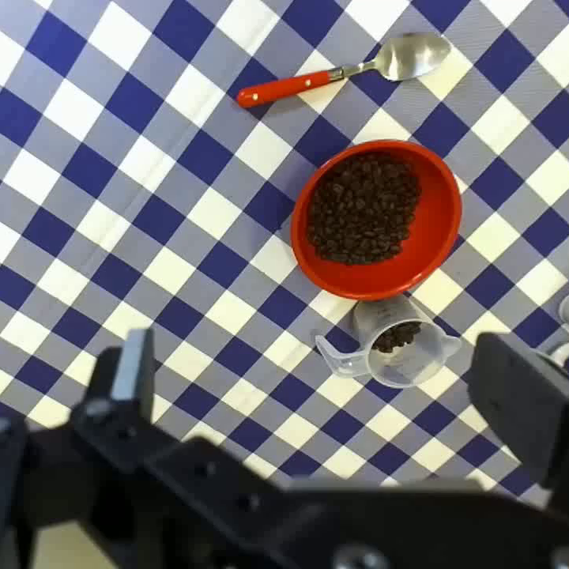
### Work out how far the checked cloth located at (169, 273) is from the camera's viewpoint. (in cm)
Around 63.6 cm.

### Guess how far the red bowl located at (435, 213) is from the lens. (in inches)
It's about 23.5 in away.

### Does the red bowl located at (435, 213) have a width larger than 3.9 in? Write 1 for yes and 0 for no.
1

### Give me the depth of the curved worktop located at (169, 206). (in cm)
It's about 60.4 cm away.

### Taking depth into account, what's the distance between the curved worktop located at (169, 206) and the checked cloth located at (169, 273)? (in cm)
~7.7 cm

